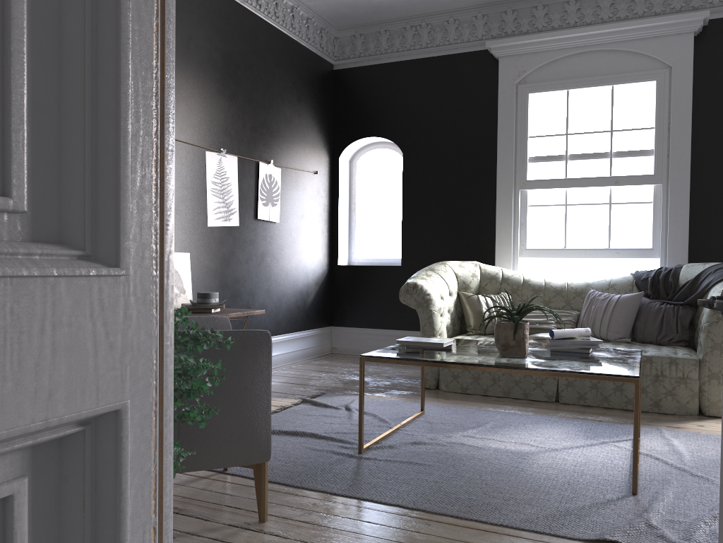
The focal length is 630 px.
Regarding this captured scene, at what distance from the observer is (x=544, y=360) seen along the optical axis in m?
3.41

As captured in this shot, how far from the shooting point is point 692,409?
460 cm

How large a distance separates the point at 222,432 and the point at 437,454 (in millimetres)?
1510

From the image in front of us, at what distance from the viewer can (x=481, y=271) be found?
6.19m

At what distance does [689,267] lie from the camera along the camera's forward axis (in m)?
5.38

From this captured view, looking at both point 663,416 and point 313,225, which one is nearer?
point 663,416

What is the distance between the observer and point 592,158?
635 centimetres

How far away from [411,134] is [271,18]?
1.99 metres

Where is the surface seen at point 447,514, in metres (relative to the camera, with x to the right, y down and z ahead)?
(0.37, 0.99, 2.69)

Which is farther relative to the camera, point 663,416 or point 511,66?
point 511,66

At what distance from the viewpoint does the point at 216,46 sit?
5.59 meters

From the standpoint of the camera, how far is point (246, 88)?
6025mm

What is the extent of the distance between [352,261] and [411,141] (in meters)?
1.67

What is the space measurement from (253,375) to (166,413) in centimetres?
168

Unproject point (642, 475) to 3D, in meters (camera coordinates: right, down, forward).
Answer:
(1.45, 0.99, 3.23)

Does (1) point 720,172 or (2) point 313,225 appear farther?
(2) point 313,225

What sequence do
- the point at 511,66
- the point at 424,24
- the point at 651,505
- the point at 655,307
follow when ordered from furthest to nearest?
the point at 424,24 > the point at 511,66 > the point at 655,307 > the point at 651,505

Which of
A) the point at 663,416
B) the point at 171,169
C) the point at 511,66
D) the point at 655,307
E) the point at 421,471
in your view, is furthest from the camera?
the point at 511,66

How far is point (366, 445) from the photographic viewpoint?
3626mm

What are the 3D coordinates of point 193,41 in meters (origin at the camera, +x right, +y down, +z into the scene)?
(-1.43, -2.05, 5.31)

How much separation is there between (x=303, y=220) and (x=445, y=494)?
4.61 m

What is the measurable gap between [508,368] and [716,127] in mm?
4284

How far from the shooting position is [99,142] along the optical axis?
75cm
